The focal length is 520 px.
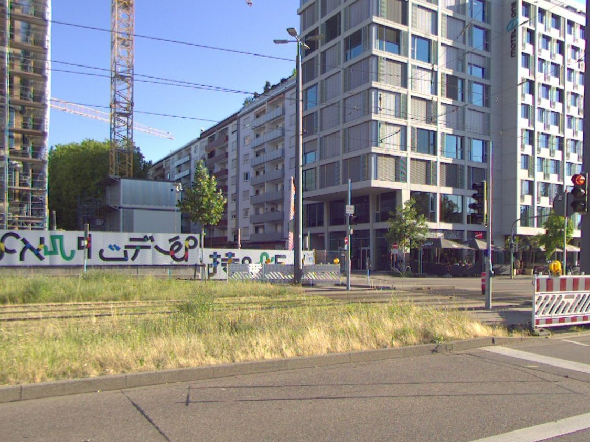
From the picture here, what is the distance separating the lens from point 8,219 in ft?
123

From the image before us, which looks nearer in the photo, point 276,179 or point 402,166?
point 402,166

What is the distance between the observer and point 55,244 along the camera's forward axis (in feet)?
104

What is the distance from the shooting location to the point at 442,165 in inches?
2209

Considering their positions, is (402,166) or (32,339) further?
(402,166)

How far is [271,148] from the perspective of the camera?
7698cm

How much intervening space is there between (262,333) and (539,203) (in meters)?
61.5

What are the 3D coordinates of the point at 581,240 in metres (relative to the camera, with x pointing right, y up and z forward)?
(6.25, -0.41, 11.19)

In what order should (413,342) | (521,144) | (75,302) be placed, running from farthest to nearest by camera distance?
1. (521,144)
2. (75,302)
3. (413,342)

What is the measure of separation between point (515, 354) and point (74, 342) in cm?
655

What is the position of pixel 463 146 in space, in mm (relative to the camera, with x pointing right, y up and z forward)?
(18719, 7881, 57467)

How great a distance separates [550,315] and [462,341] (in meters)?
2.96

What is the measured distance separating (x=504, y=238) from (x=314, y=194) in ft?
70.3

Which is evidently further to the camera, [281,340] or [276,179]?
[276,179]

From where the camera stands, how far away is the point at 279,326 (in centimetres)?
828

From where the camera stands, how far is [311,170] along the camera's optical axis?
195ft

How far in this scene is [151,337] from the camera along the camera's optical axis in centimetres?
730

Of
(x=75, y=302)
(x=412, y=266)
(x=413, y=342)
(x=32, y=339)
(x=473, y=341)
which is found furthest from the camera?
(x=412, y=266)

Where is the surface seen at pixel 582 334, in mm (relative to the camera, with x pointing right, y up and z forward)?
(5258, -2000, 9253)

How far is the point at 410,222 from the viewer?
47.1 metres

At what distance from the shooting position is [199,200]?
2471 cm

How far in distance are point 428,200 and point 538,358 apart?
162 feet

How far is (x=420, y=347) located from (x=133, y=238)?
2846 cm
